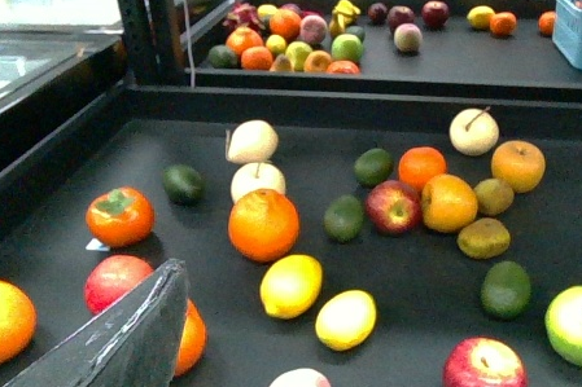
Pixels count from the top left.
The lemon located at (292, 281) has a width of 7 centimeters.
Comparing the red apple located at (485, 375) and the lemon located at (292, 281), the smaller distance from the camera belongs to the red apple.
